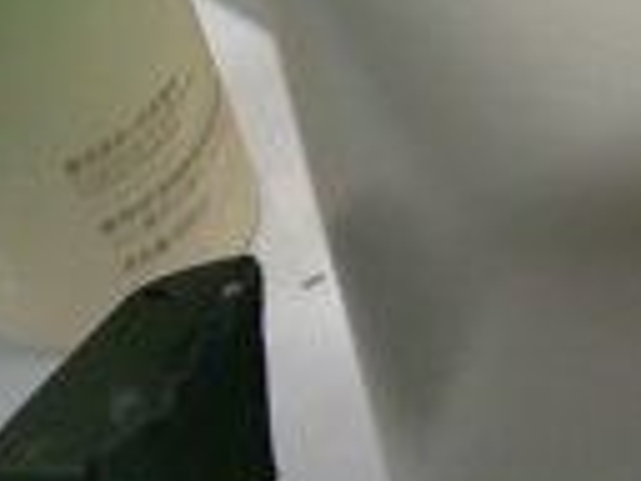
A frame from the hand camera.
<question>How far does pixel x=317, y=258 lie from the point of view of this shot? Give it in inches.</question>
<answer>10.8 in.</answer>
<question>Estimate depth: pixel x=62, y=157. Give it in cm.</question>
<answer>22.1 cm.</answer>
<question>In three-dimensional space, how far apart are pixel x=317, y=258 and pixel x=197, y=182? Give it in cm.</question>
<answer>3.9 cm.</answer>
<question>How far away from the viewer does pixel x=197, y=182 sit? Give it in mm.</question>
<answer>249 mm.</answer>
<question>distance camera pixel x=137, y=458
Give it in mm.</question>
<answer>75 mm.</answer>
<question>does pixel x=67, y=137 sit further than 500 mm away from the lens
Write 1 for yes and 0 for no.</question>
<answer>0</answer>
